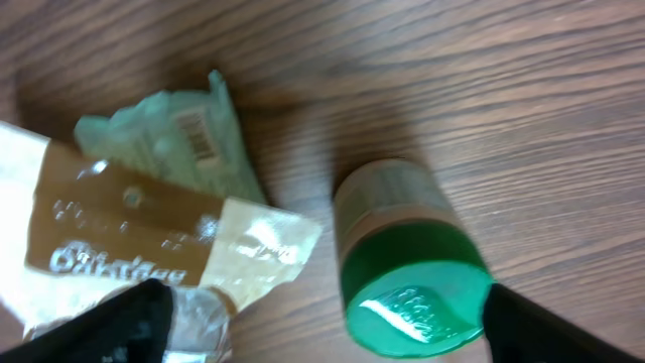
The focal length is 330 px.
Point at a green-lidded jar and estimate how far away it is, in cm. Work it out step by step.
Pixel: (415, 277)
Edge pixels: (341, 268), (476, 248)
Span in the image = sqrt((476 - 341)^2 + (268 - 248)^2) = 136 px
Real span: about 5.7 cm
Depth = focal length * real span / span in the image = 330 * 5.7 / 136 = 13.8 cm
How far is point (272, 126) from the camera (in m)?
0.179
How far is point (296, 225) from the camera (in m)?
0.143
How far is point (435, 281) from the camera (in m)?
0.128
